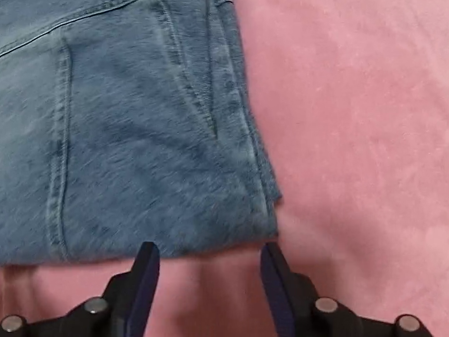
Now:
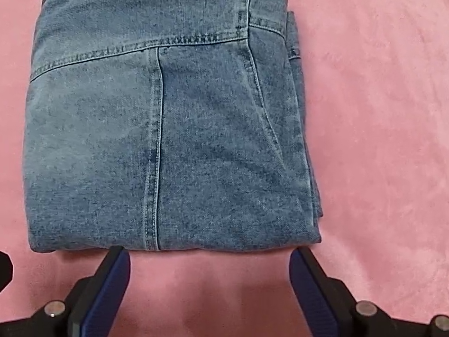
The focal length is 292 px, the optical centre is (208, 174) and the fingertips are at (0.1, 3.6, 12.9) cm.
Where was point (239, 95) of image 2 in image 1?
[148, 54]
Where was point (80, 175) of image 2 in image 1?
out of view
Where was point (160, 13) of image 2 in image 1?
out of view
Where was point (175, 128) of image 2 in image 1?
[82, 110]
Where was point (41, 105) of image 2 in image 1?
out of view
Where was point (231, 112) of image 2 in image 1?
[140, 77]
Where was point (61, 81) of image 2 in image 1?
out of view
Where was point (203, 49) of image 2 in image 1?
[111, 15]
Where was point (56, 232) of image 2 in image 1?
out of view
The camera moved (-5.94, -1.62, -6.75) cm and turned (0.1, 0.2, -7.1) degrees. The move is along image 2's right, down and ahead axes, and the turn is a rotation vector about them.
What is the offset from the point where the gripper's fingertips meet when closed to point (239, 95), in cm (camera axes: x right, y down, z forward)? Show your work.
Match in image 1: (148, 54)
Lens distortion: significant, but it mostly cancels in the depth
Corrected for the turn = (148, 54) rotated by (-0.1, -0.2, 7.1) degrees = (162, 48)
Disparity in x = 162 - 239 = -77 px
Pixels from centre = 162 - 208 = -46 px
Depth = (focal length × move right - pixels from centre × move ahead) / disparity = (292 × (-5.94) - (-46) × (-6.75)) / (-77) = (-1734.48 - 310.5) / (-77) = -2044.98 / (-77) = 26.6 cm
Right of the camera ≈ 3.0 cm
Down from the camera ≈ -7.3 cm
Offset = (right, down, depth) - fingertips = (3.0, -7.3, 26.6) - (0.1, 3.6, 12.9) = (2.9, -10.9, 13.7) cm
Would the fingertips close on that exact spot? no
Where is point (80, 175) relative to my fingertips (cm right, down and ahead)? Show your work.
Match in image 1: out of view, so can't triangulate
Depth ≈ 25.9 cm
Right of the camera ≈ -12.1 cm
Down from the camera ≈ 0.2 cm
Offset = (right, down, depth) - fingertips = (-12.1, 0.2, 25.9) - (0.1, 3.6, 12.9) = (-12.2, -3.4, 13.0) cm
Would the fingertips close on that exact spot? no
